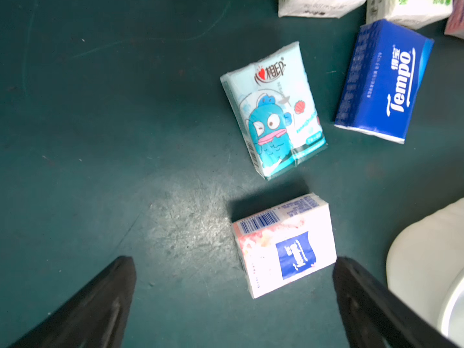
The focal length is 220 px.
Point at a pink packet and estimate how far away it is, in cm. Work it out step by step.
Position in the image: (283, 245)
Opposite edges: (241, 261), (331, 226)
Size in the image = √((331 - 241)² + (261 - 226)²) = 97 px
True size ≈ 7.3 cm
Depth = focal length · true size / size in the image = 220 · 7.3 / 97 = 16.6 cm
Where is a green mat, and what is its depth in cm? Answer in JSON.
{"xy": [61, 128], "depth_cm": 13.8}
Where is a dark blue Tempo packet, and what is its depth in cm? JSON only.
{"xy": [384, 81], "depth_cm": 15.3}
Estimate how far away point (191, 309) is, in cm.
18.5
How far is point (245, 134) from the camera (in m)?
0.151
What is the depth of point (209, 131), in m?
0.160
